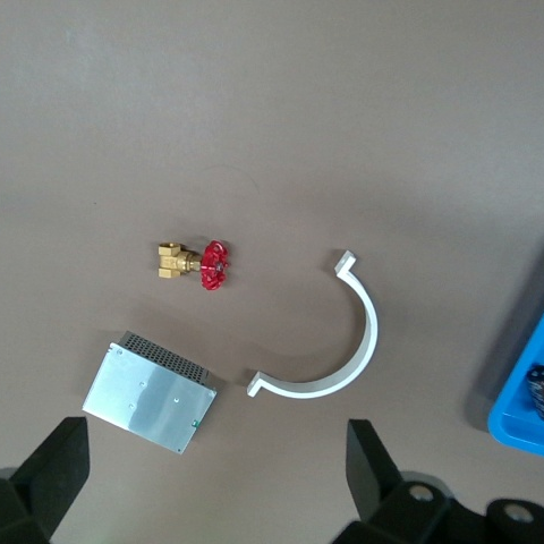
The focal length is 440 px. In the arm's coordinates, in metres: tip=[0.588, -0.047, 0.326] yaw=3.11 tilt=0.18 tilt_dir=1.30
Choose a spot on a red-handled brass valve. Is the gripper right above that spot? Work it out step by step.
Red-handled brass valve: pixel (177, 261)
Spot straight below the gripper: (247, 256)
Offset right in the image ≈ -0.073 m
Offset up in the image ≈ 0.002 m
Image right, in the arm's axes = (cos(yaw), sin(yaw)) = (cos(3.11), sin(3.11)) = (-1.000, 0.032)
Image up, in the arm's axes = (-sin(yaw), cos(yaw)) = (-0.032, -1.000)
Move = offset right * image right + offset up * image up = -0.073 * (-1.000, 0.032) + 0.002 * (-0.032, -1.000) = (0.073, -0.004) m
Goal = tip + move = (0.588, -0.047) + (0.073, -0.004) = (0.661, -0.051) m
Distance to move = sqrt(0.073^2 + (-0.004)^2) = 0.073 m
Lined up (within 0.02 m)? 0.073 >= 0.02, so no
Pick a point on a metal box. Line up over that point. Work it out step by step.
Metal box: pixel (149, 391)
Spot straight below the gripper: (247, 256)
Offset right in the image ≈ -0.113 m
Offset up in the image ≈ -0.148 m
Image right, in the arm's axes = (cos(yaw), sin(yaw)) = (cos(3.11), sin(3.11)) = (-1.000, 0.032)
Image up, in the arm's axes = (-sin(yaw), cos(yaw)) = (-0.032, -1.000)
Move = offset right * image right + offset up * image up = -0.113 * (-1.000, 0.032) + (-0.148) * (-0.032, -1.000) = (0.118, 0.144) m
Goal = tip + move = (0.588, -0.047) + (0.118, 0.144) = (0.706, 0.097) m
Distance to move = sqrt(0.118^2 + 0.144^2) = 0.186 m
Lined up before the move (within 0.02 m)? 0.186 >= 0.02, so no
